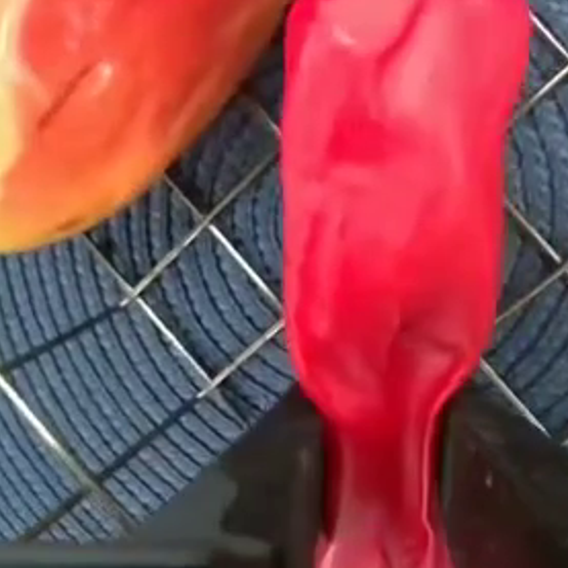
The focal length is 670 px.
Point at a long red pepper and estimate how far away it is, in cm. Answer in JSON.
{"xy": [392, 230], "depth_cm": 8.7}
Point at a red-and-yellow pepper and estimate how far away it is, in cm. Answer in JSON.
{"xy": [76, 66], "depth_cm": 9.6}
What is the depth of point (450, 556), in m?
0.092
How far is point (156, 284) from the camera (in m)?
0.158
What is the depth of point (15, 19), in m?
0.092
